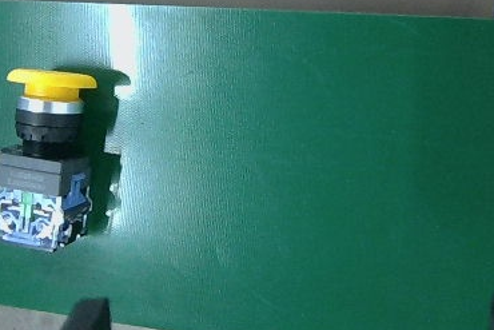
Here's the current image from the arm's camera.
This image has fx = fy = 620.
To bring the tool in line with the yellow cap, nudge it left.
The along-axis distance from the fingertips to the yellow cap works out to 131 millimeters.
